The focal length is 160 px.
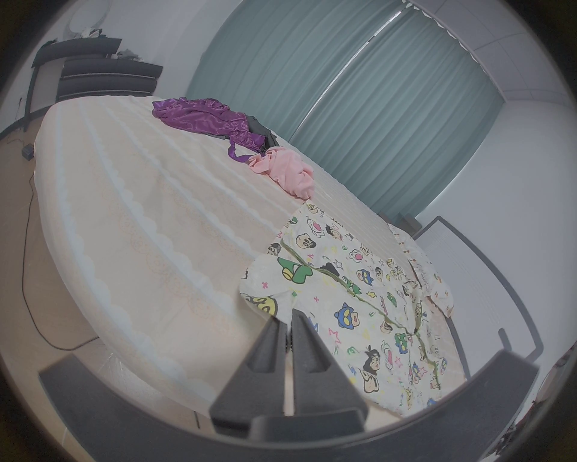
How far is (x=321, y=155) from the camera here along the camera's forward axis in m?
1.489

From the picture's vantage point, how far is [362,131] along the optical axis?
1.278 meters

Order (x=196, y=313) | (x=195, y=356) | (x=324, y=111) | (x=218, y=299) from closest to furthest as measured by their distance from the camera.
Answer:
(x=195, y=356), (x=196, y=313), (x=218, y=299), (x=324, y=111)

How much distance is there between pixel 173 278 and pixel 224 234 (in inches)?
3.41

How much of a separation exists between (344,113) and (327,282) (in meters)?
1.671

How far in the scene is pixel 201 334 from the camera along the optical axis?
0.338ft

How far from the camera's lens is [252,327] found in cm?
12.9

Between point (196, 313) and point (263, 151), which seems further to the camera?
point (263, 151)

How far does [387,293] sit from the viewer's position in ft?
1.118

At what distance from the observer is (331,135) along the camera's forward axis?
1.372 meters

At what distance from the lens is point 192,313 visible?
11.0cm

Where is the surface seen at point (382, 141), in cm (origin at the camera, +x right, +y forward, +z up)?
(94.8, 126.7, 89.4)

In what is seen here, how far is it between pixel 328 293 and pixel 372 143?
166.3 cm

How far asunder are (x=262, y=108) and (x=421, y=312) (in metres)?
1.977

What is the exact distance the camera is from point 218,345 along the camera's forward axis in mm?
104

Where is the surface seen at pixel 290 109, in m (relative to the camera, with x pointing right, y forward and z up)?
(0.027, 1.332, 1.226)

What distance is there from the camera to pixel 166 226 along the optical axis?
14.6 cm

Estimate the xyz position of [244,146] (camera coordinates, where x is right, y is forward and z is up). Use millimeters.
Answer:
(-151, 497, 300)

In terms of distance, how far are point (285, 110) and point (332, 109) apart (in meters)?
0.476

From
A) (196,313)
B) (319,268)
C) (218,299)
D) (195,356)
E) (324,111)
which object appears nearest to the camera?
(195,356)

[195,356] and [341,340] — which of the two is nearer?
[195,356]

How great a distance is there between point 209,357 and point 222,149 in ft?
1.479
